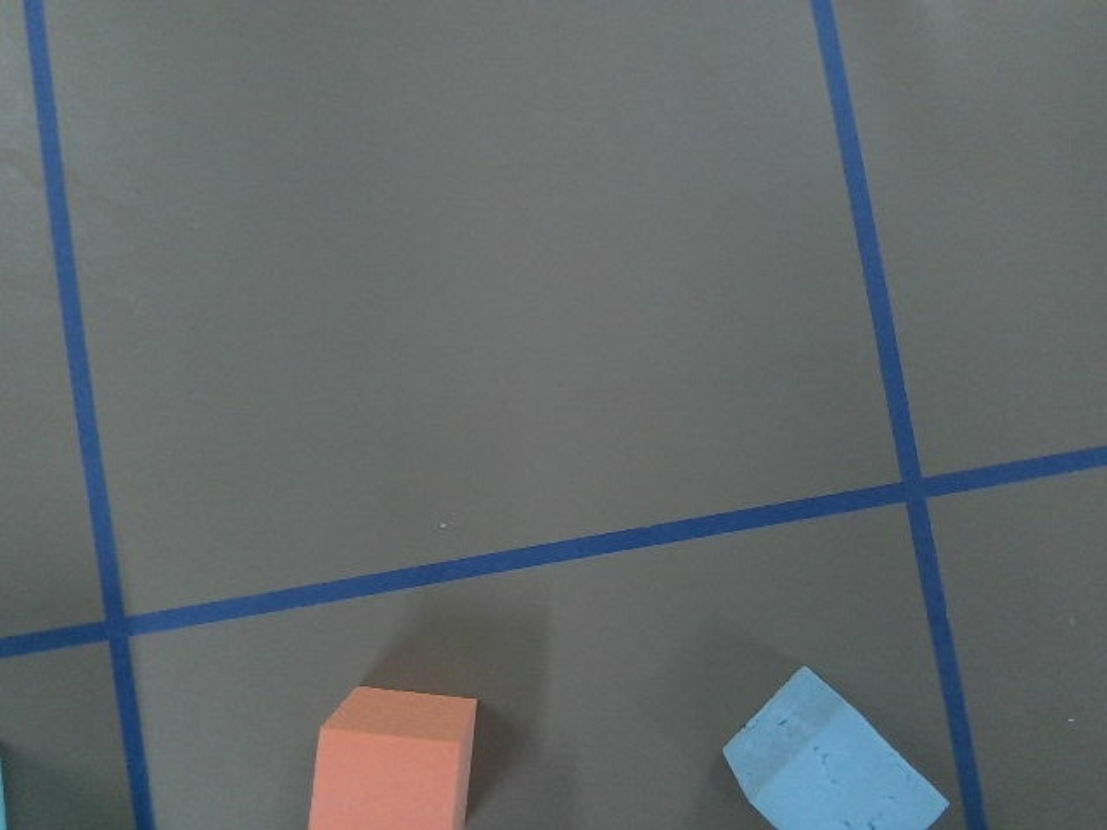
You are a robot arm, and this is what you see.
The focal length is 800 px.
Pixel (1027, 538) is zero centimetres above the tabletop.
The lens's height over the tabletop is forty centimetres.
